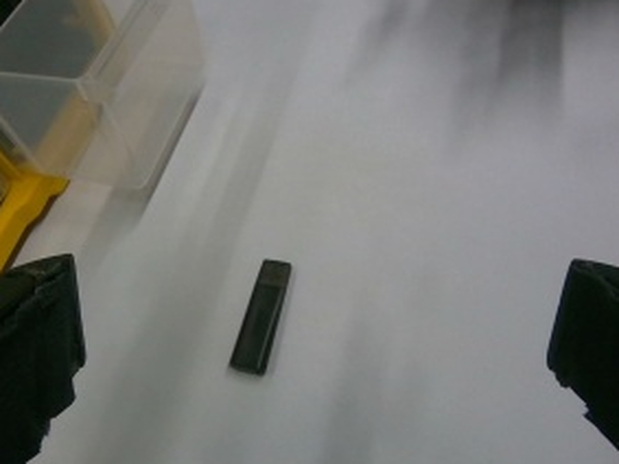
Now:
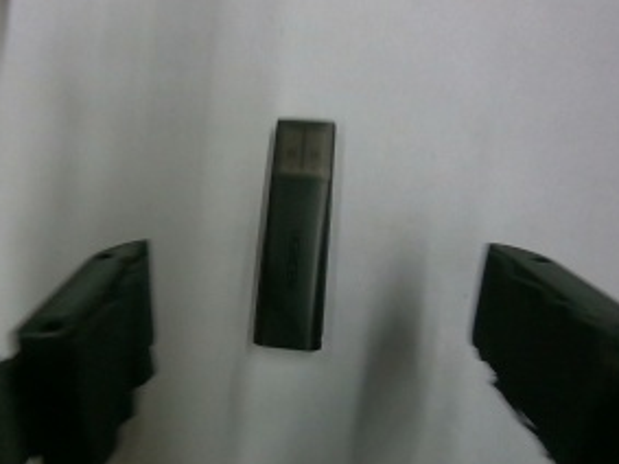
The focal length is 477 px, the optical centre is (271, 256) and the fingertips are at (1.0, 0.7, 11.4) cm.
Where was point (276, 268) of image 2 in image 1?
[249, 325]
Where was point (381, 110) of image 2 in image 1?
[316, 262]
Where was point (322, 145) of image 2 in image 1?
[283, 273]
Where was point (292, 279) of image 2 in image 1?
[255, 330]
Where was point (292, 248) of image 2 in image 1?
[258, 317]
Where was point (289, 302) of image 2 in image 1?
[252, 343]
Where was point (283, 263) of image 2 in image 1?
[252, 323]
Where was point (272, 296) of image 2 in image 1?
[243, 339]
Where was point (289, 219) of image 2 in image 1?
[260, 304]
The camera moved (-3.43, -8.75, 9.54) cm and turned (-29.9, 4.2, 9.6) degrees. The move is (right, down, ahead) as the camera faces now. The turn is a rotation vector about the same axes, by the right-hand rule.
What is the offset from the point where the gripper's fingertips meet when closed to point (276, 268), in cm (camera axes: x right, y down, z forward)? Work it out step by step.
In image 1: (249, 325)
Lens distortion: small
With the camera's turn undone = (249, 325) rotated by (29.9, -4.2, -9.6) degrees = (201, 74)
Shift in y = 74 - 268 = -194 px
Pixels from centre = 74 - 256 = -182 px
Depth = (focal length * move down - pixels from centre * move ahead) / shift = (477 * (-8.75) - (-182) * 9.54) / (-194) = (-4173.75 - (-1736.28)) / (-194) = -2437.47 / (-194) = 12.6 cm
Right of the camera = (x - centre x) * depth / focal length = (276 - 271) * 12.6 / 477 = 0.1 cm
Down from the camera = (y - centre y) * depth / focal length = (268 - 256) * 12.6 / 477 = 0.3 cm
From the fingertips = (right, down, depth) - fingertips = (0.1, 0.3, 12.6) - (1.0, 0.7, 11.4) = (-0.9, -0.4, 1.2) cm
Between the fingers? maybe
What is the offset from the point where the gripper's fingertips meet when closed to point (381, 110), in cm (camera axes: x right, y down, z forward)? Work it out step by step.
In image 1: (316, 262)
Lens distortion: small
With the camera's turn undone = (316, 262) rotated by (29.9, -4.2, -9.6) degrees = (261, -15)
Shift in y = -15 - 110 = -125 px
Pixels from centre = -15 - 256 = -271 px
Depth = (focal length * move down - pixels from centre * move ahead) / shift = (477 * (-8.75) - (-271) * 9.54) / (-125) = (-4173.75 - (-2585.34)) / (-125) = -1588.41 / (-125) = 12.7 cm
Right of the camera = (x - centre x) * depth / focal length = (381 - 271) * 12.7 / 477 = 2.9 cm
Down from the camera = (y - centre y) * depth / focal length = (110 - 256) * 12.7 / 477 = -3.9 cm
From the fingertips = (right, down, depth) - fingertips = (2.9, -3.9, 12.7) - (1.0, 0.7, 11.4) = (1.9, -4.6, 1.3) cm
Between the fingers? no
